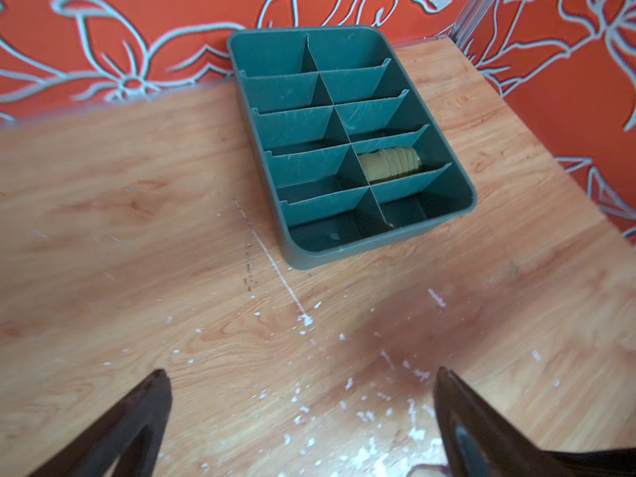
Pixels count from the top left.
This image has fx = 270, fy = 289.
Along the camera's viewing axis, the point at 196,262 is 31 cm out.
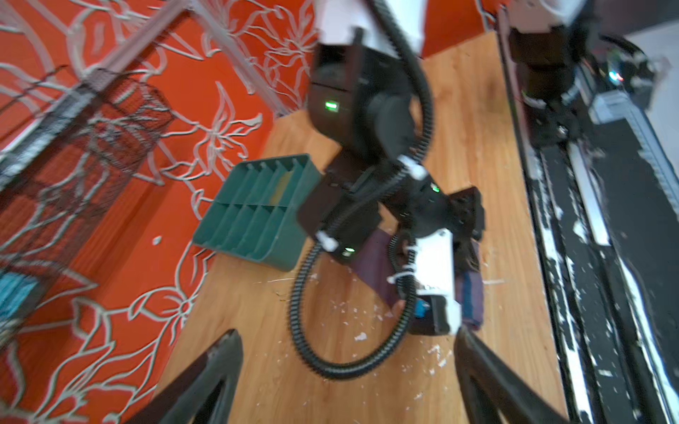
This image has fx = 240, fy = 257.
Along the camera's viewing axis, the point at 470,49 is 53 cm out.
